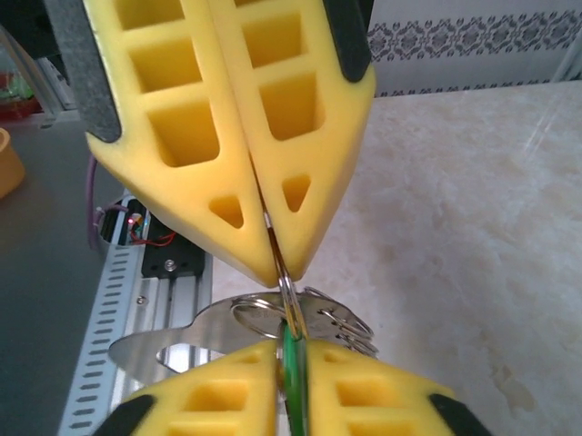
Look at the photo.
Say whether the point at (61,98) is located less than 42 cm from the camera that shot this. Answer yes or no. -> no
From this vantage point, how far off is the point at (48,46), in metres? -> approximately 0.097 m
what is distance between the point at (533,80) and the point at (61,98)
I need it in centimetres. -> approximately 93.8 cm
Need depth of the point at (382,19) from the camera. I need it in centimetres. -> approximately 62.5 cm
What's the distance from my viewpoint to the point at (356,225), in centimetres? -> approximately 45.7 cm
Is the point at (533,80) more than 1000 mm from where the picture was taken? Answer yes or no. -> no
